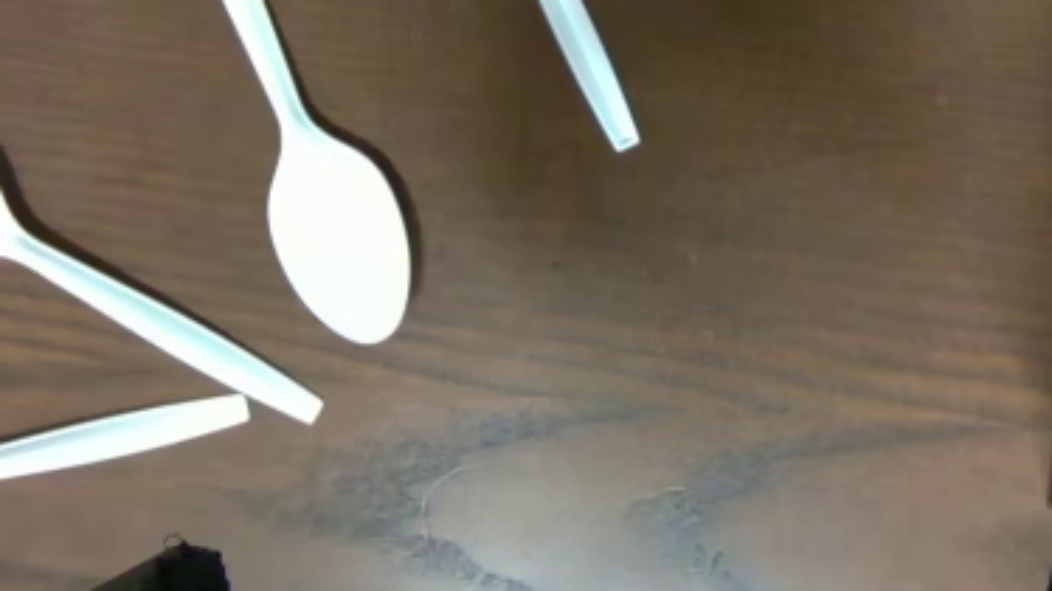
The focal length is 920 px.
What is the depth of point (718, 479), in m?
0.28
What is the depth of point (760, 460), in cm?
28.0
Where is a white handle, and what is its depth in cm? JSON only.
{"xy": [139, 313], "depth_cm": 27.4}
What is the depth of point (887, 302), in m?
0.28
